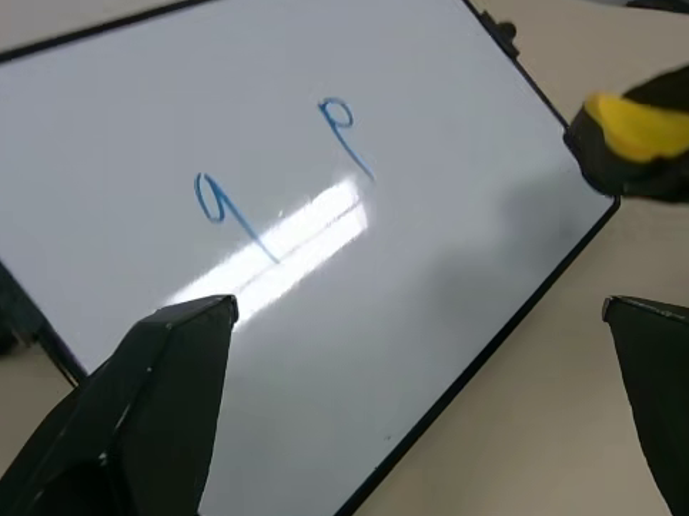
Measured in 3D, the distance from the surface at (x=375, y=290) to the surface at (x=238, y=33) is 13.5 centimetres.
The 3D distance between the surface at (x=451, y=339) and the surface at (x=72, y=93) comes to 18.1 centimetres.
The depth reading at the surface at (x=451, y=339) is 24.1 centimetres.
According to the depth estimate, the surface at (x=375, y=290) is 23.6 centimetres from the camera.
